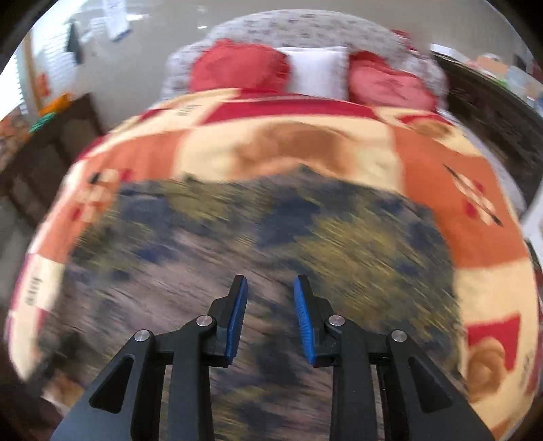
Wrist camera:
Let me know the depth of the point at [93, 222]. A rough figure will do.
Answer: 22 cm from the camera.
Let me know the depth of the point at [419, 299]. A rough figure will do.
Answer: 14 cm from the camera.
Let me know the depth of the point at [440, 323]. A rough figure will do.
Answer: 13 cm from the camera.
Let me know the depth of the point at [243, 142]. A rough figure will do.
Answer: 26 cm from the camera.
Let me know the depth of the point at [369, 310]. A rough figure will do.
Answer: 15 cm from the camera.
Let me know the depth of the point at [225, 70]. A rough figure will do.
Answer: 55 cm from the camera.
